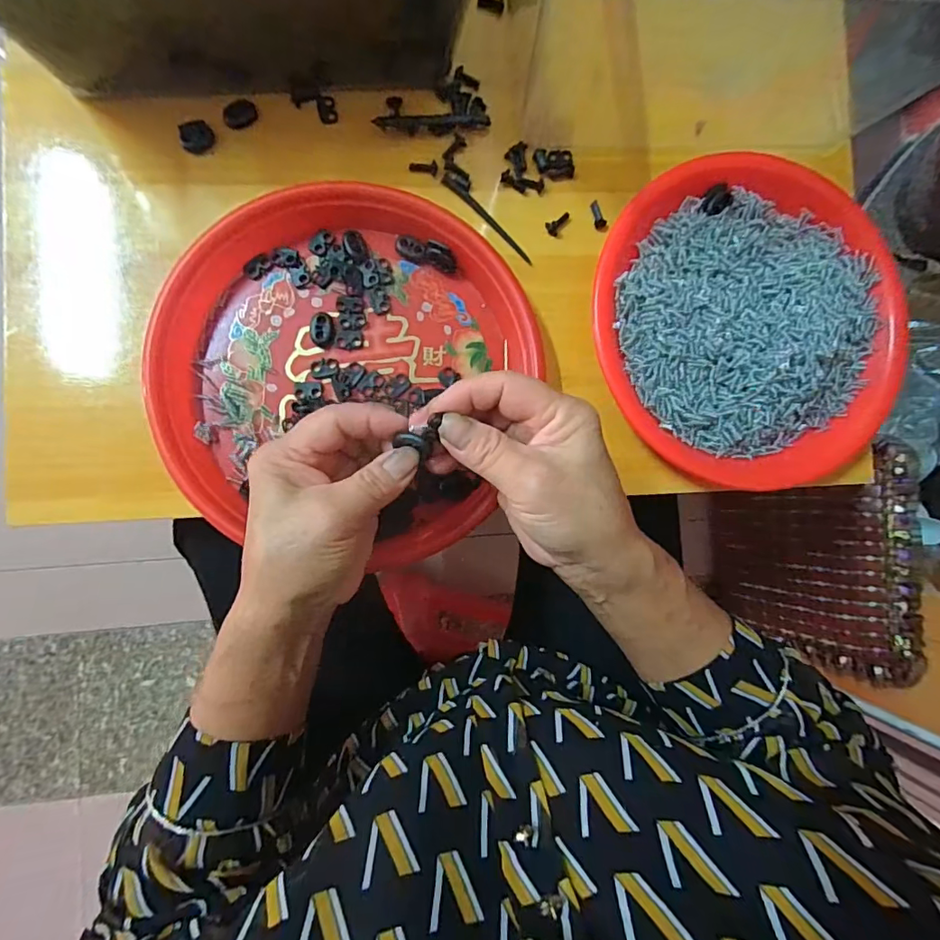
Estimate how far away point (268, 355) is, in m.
0.310
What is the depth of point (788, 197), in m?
0.336
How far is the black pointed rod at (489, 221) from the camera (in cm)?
35.0
